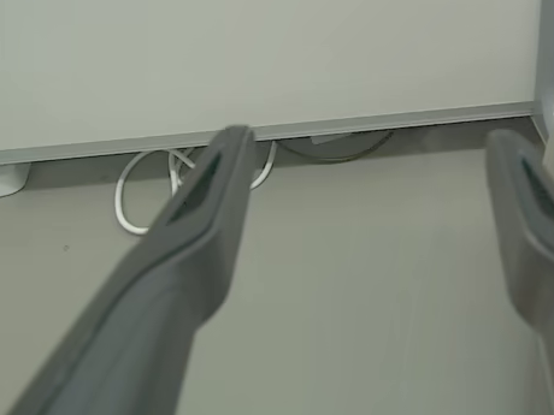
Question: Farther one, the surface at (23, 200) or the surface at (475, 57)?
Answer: The surface at (23, 200)

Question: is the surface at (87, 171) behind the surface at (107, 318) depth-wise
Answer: Yes

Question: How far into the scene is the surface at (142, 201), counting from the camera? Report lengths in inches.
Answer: 30.1 inches

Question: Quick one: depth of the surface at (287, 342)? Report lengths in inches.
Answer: 23.0 inches

